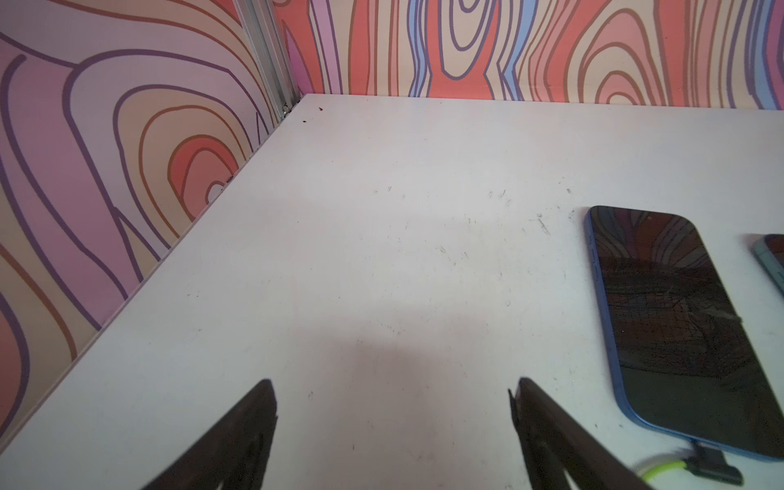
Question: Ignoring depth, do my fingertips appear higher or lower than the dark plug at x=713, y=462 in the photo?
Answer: Higher.

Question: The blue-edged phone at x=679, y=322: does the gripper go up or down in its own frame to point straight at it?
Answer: Down.

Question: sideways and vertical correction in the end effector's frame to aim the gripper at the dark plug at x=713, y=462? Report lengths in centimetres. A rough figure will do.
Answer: 15 centimetres right and 6 centimetres down.

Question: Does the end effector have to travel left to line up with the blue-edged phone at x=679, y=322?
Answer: No.

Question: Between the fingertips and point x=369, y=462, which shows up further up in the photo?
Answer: The fingertips.

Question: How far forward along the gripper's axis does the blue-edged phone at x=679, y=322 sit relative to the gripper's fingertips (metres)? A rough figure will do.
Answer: 0.06 metres.

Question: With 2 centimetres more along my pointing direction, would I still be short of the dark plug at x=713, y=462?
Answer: No.

